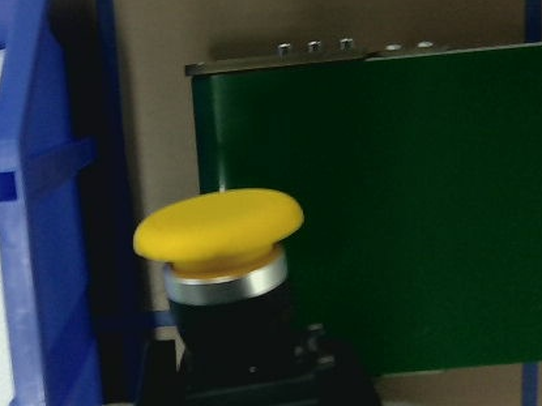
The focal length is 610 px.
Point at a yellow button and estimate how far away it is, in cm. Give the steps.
Pixel: (210, 234)
Edge pixels: (135, 246), (301, 222)
Apparent size = sqrt((301 - 135)**2 + (246 - 222)**2) = 168 px
Physical size ~ 4.2 cm
Distance = focal length * physical size / apparent size = 610 * 4.2 / 168 = 15.2 cm
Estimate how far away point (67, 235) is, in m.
0.308
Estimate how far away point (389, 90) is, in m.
0.277
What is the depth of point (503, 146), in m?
0.281
